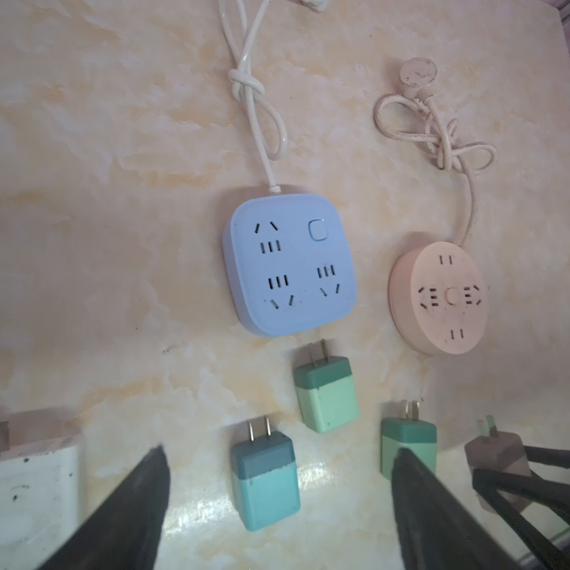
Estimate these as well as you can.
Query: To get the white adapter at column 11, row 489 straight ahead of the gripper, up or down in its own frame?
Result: Down.
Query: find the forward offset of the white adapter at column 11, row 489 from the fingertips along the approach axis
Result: 0.04 meters.
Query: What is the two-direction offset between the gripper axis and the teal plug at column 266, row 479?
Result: Left: 0.01 meters and down: 0.11 meters.
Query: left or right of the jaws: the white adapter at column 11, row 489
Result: Left.
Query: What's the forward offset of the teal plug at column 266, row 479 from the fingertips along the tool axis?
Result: 0.07 meters.
